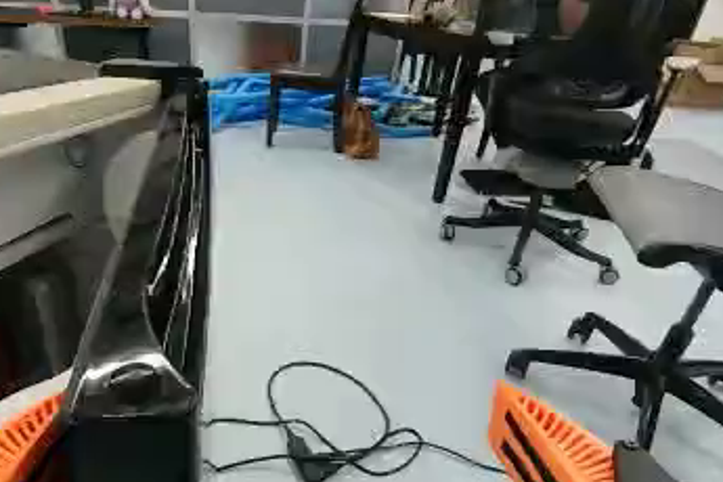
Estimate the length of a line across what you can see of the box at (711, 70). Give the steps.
Real size ~ 64.0 cm
Endpoints: (711, 40), (711, 107)
Size in pixels = 107 - 40 = 67 px
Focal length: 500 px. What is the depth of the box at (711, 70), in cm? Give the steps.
Distance = focal length * real size / size in pixels = 500 * 64.0 / 67 = 477.6 cm
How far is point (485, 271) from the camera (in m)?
1.951
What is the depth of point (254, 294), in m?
1.689
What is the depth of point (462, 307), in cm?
172.4
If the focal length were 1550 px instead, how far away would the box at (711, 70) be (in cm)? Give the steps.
Distance = focal length * real size / size in pixels = 1550 * 64.0 / 67 = 1480.6 cm
